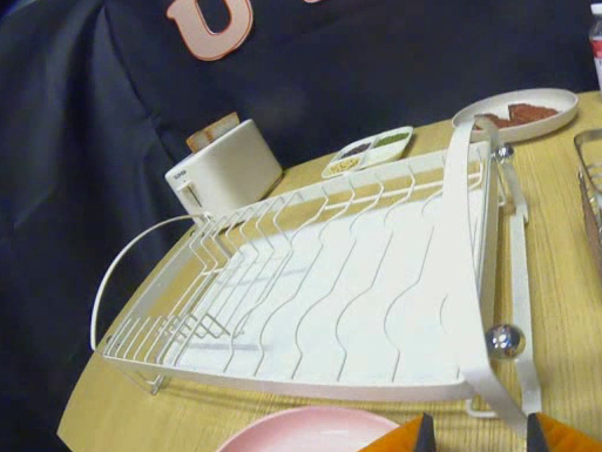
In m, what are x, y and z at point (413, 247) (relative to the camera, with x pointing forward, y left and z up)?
(0.331, -0.100, -0.021)

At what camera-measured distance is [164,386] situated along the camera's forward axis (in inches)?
15.22

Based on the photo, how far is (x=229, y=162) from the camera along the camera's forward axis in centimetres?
68.6

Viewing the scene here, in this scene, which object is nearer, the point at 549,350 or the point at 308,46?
the point at 549,350

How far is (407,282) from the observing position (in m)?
0.30

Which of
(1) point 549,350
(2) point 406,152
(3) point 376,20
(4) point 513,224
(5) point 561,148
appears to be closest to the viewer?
(1) point 549,350

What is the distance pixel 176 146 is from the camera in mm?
1124

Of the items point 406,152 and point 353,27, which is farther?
point 353,27

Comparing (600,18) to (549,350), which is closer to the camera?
(549,350)

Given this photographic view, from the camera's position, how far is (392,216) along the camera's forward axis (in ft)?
1.30

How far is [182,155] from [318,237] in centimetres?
83.8

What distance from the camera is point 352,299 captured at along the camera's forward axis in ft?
1.01

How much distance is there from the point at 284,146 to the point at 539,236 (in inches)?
31.04

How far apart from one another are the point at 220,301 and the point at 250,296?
0.06m

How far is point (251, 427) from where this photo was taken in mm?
223

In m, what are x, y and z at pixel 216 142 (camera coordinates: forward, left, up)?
(0.674, 0.164, 0.167)

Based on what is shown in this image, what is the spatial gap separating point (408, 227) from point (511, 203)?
0.335ft

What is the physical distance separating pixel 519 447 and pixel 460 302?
112 mm

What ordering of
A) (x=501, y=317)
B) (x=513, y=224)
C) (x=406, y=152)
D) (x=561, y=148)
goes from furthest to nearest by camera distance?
(x=406, y=152) > (x=561, y=148) > (x=513, y=224) > (x=501, y=317)

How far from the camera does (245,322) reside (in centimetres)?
38.2

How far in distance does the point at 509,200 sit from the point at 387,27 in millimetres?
564

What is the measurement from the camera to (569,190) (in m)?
0.29

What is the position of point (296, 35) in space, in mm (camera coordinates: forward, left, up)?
(777, 61, 479)
